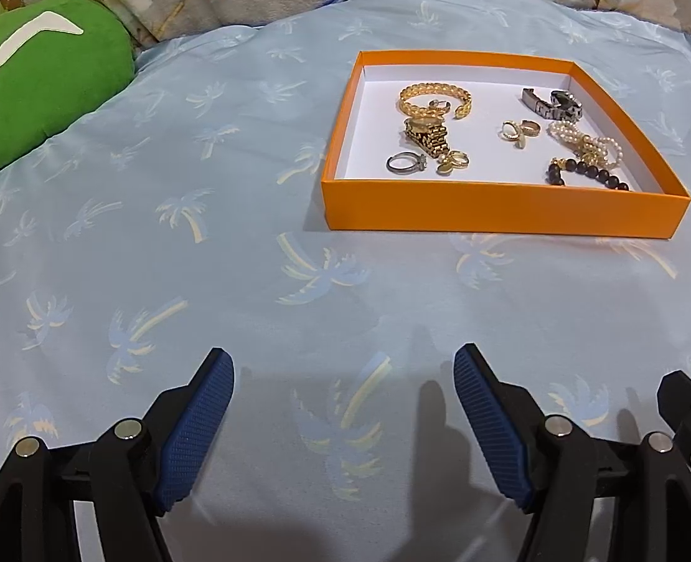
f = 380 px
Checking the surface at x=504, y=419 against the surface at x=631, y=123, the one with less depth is the surface at x=504, y=419.
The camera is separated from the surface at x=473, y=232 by 18.4 centimeters.
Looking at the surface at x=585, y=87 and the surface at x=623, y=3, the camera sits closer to the surface at x=585, y=87.
